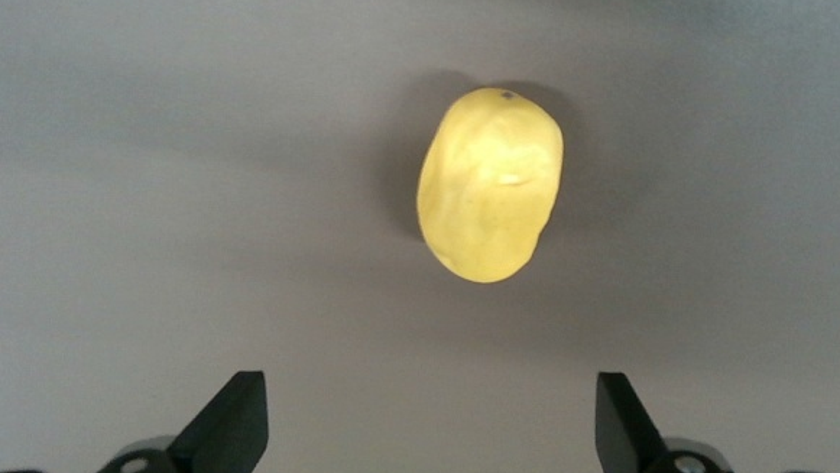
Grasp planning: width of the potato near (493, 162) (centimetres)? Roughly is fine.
5 cm
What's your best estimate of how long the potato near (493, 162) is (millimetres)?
77 mm
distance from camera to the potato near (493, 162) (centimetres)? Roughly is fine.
20 cm
